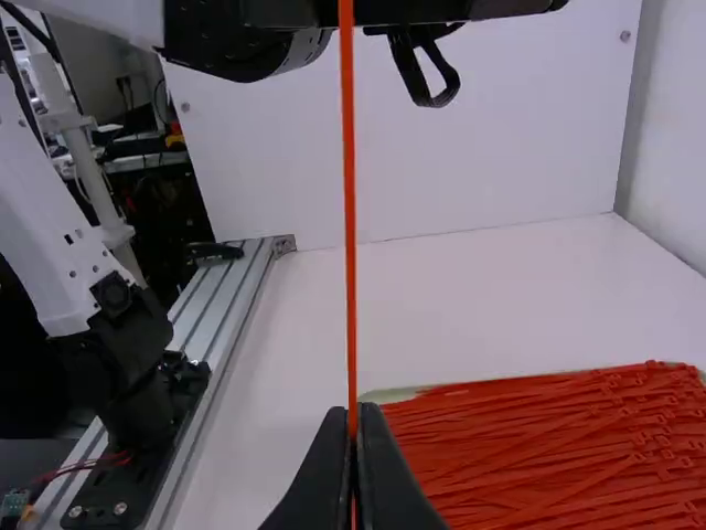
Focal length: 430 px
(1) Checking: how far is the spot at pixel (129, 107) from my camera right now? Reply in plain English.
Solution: From where the picture was taken, the spot at pixel (129, 107) is about 1.625 meters away.
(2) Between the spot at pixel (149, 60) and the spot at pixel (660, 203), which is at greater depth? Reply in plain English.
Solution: For the spot at pixel (149, 60) versus the spot at pixel (660, 203), the deeper object is the spot at pixel (149, 60).
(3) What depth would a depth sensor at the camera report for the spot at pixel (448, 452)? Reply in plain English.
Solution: The camera depth at the spot at pixel (448, 452) is 0.403 meters.
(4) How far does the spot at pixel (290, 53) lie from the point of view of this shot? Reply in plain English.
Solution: Relative to the camera, the spot at pixel (290, 53) sits at a depth of 0.195 meters.
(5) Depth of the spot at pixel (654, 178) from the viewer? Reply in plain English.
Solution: The photo places the spot at pixel (654, 178) at a depth of 0.720 meters.
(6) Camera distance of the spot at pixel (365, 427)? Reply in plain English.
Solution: Looking through the camera, the spot at pixel (365, 427) is about 0.079 meters away.
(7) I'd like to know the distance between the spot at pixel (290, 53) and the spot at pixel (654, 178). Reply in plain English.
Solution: A straight line from the spot at pixel (290, 53) to the spot at pixel (654, 178) would be 0.751 meters long.
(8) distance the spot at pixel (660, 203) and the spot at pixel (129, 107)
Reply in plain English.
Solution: Between the spot at pixel (660, 203) and the spot at pixel (129, 107), the distance is 1.714 meters.
